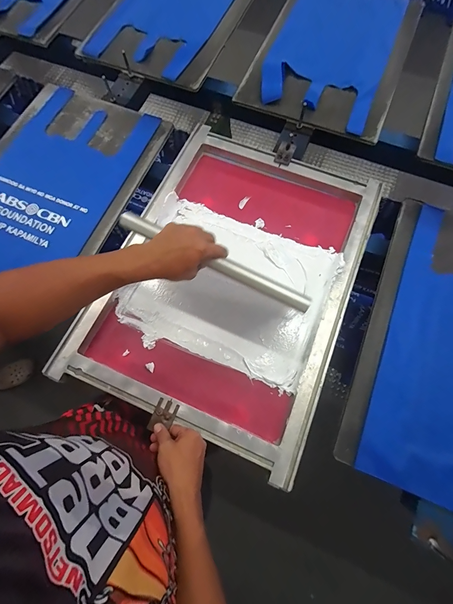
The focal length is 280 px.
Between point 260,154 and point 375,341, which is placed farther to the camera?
point 260,154

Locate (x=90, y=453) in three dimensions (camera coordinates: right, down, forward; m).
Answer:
(-0.147, 0.163, 0.303)

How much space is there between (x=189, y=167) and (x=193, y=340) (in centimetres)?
43.1

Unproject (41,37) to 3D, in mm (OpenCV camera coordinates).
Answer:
(-578, -829, 879)

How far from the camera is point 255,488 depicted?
1.446 m

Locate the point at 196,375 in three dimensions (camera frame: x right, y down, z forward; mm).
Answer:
(-59, 142, 543)

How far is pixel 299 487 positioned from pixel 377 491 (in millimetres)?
351

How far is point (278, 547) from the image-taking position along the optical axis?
1302mm

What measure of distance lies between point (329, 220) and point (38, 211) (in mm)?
691

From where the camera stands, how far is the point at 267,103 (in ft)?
2.498

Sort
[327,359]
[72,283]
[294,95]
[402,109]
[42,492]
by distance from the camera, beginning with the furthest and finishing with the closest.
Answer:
[402,109] → [294,95] → [327,359] → [72,283] → [42,492]

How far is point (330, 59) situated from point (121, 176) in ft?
2.189

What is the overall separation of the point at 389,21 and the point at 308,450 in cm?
169.6

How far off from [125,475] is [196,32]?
148.8 centimetres

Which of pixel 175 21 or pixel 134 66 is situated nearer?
pixel 134 66

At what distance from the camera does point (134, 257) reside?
1.250ft

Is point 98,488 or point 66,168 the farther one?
point 66,168

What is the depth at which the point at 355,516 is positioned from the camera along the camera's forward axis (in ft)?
4.052

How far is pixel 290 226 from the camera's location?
0.651 metres

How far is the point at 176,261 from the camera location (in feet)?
1.304

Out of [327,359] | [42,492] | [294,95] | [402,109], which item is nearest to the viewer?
[42,492]

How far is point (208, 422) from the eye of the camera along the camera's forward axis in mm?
492

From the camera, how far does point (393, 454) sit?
53.5 cm
